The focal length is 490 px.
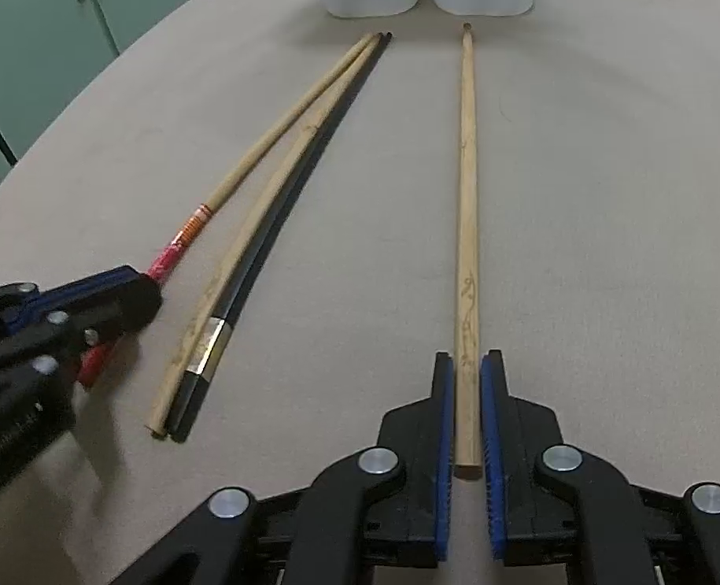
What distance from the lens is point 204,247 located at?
0.183 meters

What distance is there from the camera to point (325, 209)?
0.179 metres

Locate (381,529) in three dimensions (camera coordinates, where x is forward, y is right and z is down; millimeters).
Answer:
(72, 2, 39)

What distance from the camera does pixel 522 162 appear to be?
169 mm

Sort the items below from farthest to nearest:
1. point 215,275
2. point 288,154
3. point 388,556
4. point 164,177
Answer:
point 164,177 → point 288,154 → point 215,275 → point 388,556

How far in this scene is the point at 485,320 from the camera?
136 millimetres

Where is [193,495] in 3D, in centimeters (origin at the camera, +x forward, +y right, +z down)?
(12.6, -5.0, 5.8)

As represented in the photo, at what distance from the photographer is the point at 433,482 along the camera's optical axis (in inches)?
3.15

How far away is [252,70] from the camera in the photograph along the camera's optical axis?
26.9 cm

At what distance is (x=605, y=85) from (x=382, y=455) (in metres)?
0.195

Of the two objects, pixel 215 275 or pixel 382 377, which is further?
pixel 215 275

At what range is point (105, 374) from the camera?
159 mm

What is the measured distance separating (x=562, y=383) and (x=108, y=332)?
14.1cm

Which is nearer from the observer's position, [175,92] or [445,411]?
[445,411]

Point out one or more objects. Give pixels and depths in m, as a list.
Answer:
- red chopstick (246, 171): 0.205 m
- light engraved chopstick (467, 179): 0.167 m

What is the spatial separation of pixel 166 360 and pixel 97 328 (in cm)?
2.6

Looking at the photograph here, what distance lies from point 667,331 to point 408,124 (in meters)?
0.136

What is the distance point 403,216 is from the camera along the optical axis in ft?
0.547
